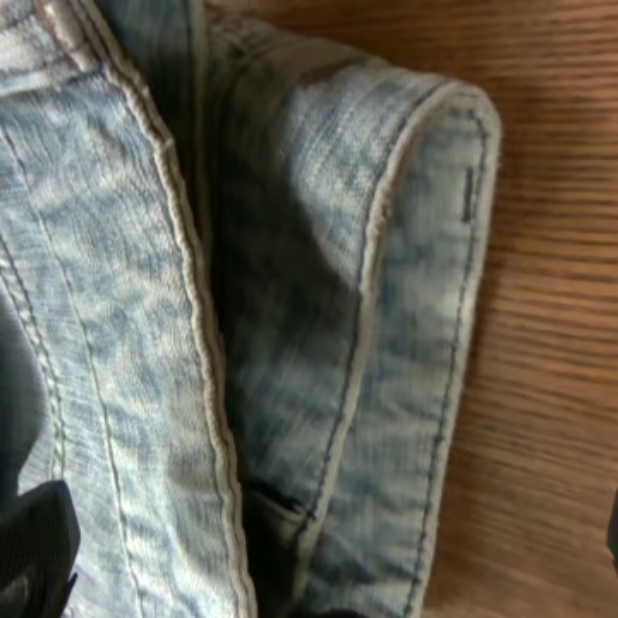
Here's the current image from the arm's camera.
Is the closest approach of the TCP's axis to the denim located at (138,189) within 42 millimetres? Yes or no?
no
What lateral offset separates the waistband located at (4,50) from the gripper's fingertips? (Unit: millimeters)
I'd say 54 millimetres to the left.
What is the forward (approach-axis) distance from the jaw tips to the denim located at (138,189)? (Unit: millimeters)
20 millimetres ahead.
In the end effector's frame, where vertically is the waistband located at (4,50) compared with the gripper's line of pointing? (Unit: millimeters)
Jog 72 millimetres up.
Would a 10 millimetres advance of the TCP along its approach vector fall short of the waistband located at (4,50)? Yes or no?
yes
